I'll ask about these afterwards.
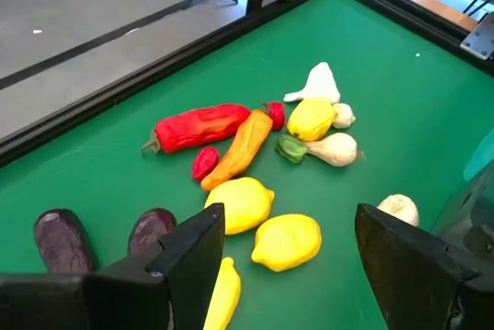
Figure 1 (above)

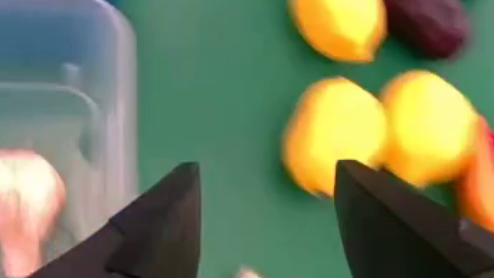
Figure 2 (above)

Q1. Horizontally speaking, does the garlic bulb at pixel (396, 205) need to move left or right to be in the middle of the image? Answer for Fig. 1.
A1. left

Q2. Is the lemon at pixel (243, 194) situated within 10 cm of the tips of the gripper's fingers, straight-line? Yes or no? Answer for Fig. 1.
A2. no

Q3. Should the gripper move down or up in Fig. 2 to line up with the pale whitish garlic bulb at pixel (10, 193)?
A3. down

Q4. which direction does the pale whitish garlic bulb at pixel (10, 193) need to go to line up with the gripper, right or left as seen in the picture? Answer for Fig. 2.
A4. right

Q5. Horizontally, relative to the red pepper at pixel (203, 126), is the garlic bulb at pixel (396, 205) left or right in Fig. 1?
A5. right

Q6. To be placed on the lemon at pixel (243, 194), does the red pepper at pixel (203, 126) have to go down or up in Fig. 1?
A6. down

